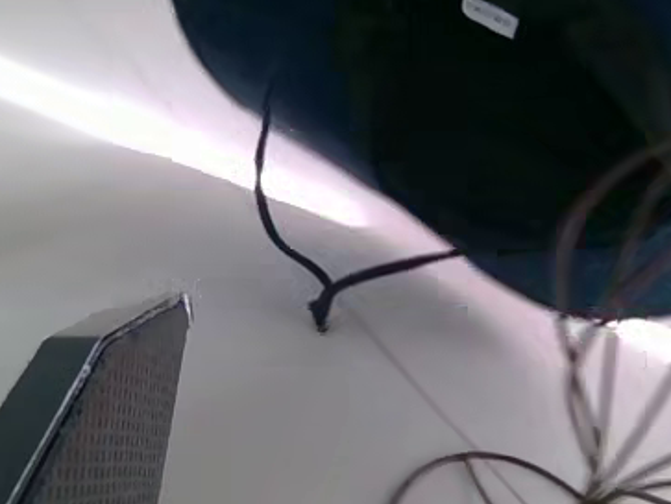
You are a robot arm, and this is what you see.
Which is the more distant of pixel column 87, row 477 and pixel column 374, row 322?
pixel column 374, row 322
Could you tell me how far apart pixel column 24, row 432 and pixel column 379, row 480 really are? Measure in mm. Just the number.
363
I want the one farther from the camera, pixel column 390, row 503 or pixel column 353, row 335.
pixel column 353, row 335
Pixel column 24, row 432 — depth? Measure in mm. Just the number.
66
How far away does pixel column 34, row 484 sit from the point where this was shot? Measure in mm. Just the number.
61
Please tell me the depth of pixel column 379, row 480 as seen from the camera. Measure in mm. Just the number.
406
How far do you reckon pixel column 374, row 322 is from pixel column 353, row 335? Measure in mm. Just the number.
20
